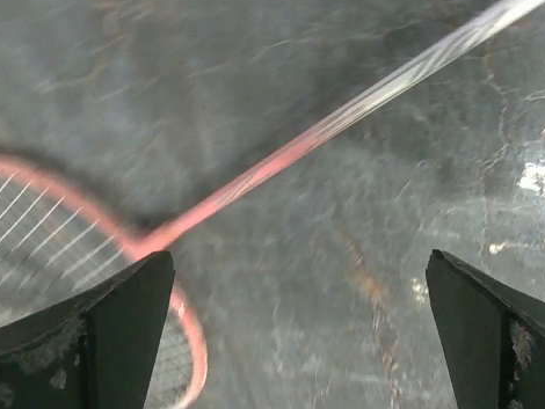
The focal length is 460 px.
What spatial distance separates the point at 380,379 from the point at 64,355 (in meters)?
0.18

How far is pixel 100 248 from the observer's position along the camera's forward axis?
240 mm

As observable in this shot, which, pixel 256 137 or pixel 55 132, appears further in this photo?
pixel 55 132

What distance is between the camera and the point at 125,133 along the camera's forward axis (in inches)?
7.82

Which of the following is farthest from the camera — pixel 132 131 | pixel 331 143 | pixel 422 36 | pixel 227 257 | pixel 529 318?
pixel 227 257

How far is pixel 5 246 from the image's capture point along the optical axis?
0.27 m

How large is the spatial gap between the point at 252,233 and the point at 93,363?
11.4 cm

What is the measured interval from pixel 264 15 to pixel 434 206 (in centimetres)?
9.1

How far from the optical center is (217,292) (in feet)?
0.76

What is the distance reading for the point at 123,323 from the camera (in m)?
0.11

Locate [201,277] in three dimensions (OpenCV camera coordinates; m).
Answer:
(-0.035, 0.036, 0.231)

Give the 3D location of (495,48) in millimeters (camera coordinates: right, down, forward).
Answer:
(67, -47, 131)

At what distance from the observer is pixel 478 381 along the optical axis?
0.10m

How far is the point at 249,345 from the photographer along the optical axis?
246 mm

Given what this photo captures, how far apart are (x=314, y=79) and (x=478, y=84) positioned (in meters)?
0.05

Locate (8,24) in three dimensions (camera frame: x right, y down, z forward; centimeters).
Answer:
(-10.7, -7.3, 19.0)

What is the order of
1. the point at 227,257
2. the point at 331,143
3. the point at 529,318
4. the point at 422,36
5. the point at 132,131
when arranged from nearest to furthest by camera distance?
the point at 529,318 < the point at 422,36 < the point at 331,143 < the point at 132,131 < the point at 227,257

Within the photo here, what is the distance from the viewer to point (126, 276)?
4.69 inches

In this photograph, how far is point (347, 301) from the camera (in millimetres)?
205

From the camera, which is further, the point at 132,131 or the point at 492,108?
the point at 132,131

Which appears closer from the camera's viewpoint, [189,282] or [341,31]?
[341,31]

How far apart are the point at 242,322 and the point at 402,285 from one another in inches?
3.54

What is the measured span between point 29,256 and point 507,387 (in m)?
0.25
